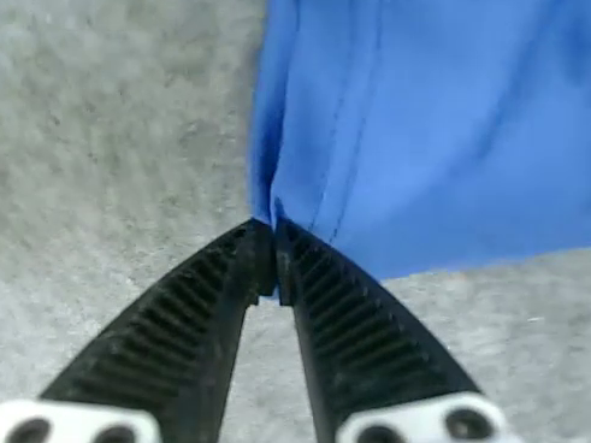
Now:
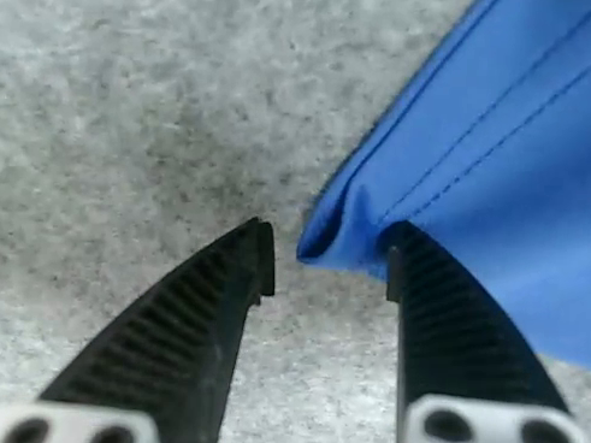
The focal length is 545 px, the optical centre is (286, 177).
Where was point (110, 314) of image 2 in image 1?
[28, 245]
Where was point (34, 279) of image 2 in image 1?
out of view
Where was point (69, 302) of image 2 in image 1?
out of view
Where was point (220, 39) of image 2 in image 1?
out of view
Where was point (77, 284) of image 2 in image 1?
out of view
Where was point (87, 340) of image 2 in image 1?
[16, 275]
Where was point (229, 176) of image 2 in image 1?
[81, 95]
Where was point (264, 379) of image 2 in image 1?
hidden
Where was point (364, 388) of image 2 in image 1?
hidden
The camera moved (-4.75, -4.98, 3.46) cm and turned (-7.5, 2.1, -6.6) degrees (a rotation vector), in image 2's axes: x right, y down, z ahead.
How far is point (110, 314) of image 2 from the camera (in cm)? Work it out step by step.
Match in image 1: (28, 245)
Lens distortion: small
Corrected for the turn = (28, 245) rotated by (7.5, -2.1, 6.6) degrees = (2, 142)
Shift in y = 142 - 314 = -172 px
Pixels from centre = 142 - 177 = -35 px
Depth = (focal length * move down - pixels from centre * move ahead) / shift = (545 * (-4.98) - (-35) * 3.46) / (-172) = (-2714.1 - (-121.1)) / (-172) = -2593 / (-172) = 15.1 cm
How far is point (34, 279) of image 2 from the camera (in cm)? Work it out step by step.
Match in image 1: out of view, so can't triangulate
Depth by eye ≈ 14.5 cm
